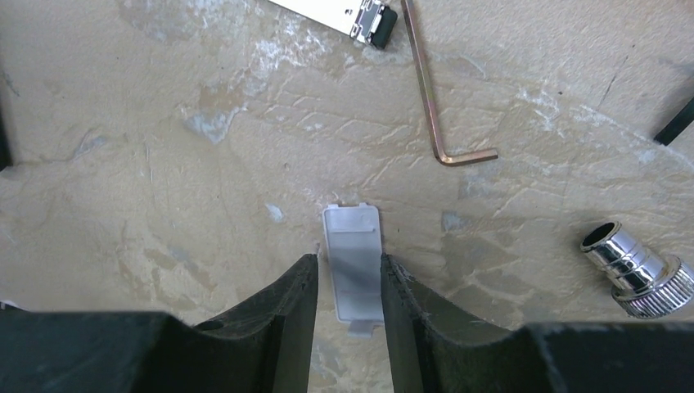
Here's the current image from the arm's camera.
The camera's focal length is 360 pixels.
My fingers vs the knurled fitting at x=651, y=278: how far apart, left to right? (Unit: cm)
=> 9.7 cm to the right to line up with the knurled fitting at x=651, y=278.
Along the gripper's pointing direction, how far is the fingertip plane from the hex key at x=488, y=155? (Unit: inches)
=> It's 0.6 in.
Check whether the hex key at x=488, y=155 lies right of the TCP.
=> Yes.
